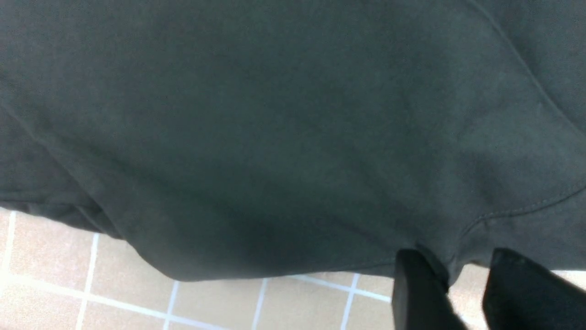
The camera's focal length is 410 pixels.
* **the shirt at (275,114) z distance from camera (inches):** 8.5
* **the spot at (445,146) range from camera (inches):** 8.1
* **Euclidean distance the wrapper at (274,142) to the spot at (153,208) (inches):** No wrapper in view
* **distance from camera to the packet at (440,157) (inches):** Not in the image
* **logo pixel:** No logo in view
